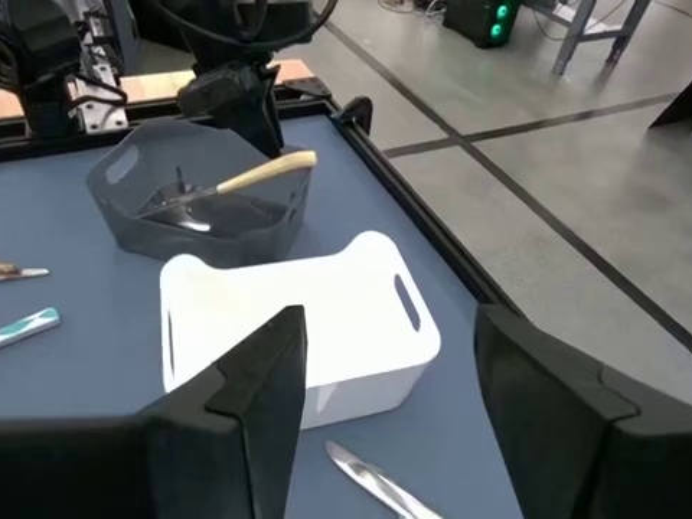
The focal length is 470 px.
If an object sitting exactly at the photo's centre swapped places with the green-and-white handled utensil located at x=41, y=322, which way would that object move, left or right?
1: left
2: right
1
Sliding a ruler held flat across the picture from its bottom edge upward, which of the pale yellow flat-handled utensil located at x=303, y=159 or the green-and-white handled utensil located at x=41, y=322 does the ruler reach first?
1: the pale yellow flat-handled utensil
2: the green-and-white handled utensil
2
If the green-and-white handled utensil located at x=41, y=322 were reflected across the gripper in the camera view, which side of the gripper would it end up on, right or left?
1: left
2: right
2
